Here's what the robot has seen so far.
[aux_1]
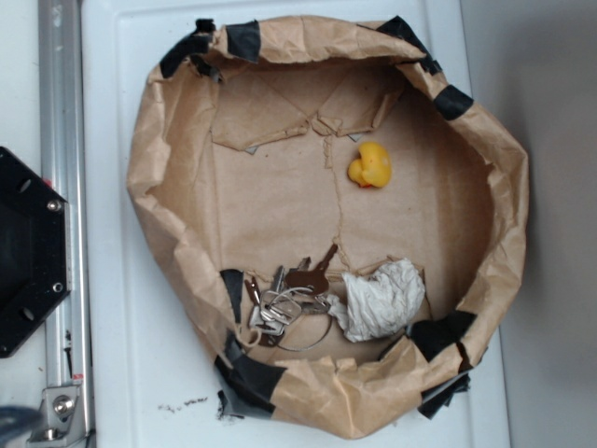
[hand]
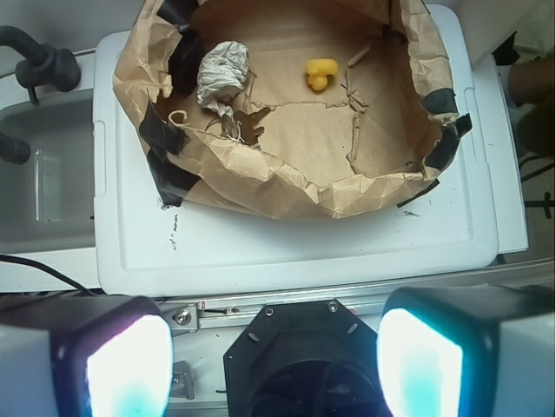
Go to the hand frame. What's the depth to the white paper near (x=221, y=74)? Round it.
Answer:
about 25 centimetres
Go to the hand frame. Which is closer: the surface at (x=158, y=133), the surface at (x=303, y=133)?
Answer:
the surface at (x=158, y=133)
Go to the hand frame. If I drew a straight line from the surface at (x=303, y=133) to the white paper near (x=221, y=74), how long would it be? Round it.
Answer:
about 10 centimetres
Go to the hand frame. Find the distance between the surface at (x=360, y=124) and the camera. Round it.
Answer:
about 29 centimetres
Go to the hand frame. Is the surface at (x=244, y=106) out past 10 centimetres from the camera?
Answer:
yes
